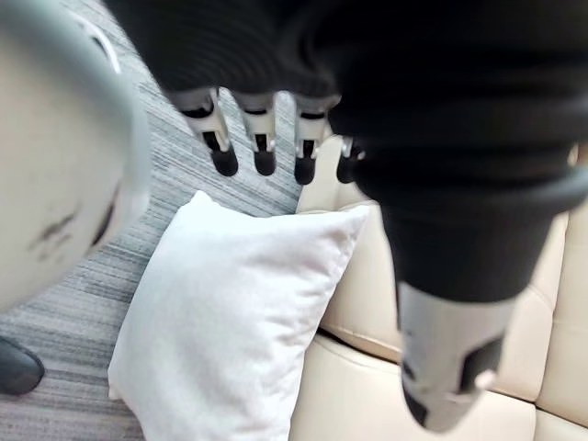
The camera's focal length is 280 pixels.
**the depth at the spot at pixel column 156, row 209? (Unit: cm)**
roughly 52.3cm

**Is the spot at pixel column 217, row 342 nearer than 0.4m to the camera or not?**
yes

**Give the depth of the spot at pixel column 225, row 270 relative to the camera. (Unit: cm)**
roughly 32.4cm

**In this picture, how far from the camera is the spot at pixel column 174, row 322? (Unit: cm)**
roughly 33.4cm

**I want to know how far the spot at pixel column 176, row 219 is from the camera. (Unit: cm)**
roughly 48.9cm

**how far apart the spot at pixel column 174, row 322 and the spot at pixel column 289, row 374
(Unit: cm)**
roughly 15.3cm

